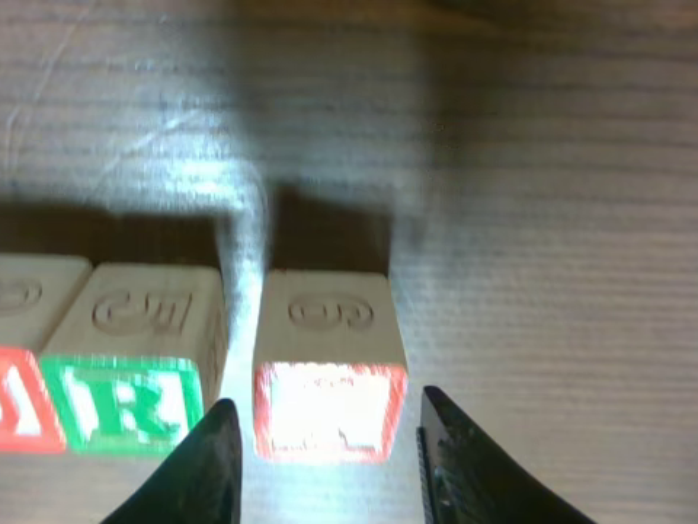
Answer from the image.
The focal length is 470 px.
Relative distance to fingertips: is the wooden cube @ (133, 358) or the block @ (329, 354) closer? block
